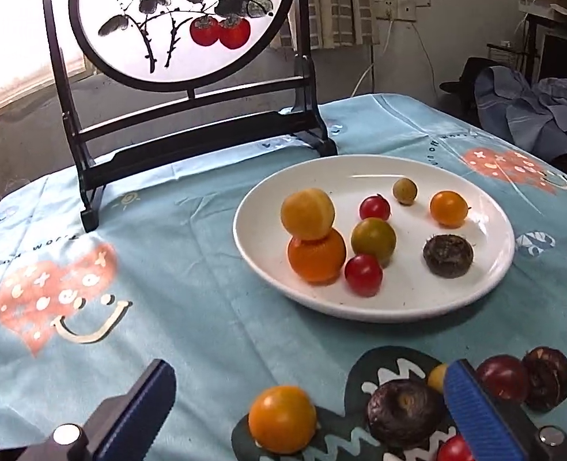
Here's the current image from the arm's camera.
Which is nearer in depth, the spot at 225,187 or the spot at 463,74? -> spot at 225,187
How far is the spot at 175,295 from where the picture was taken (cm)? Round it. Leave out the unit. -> 29
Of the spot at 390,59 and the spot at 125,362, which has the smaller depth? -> spot at 125,362
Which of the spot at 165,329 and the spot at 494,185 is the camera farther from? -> spot at 494,185
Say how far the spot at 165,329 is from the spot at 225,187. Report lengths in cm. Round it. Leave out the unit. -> 22
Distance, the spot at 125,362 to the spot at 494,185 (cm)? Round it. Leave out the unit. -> 44
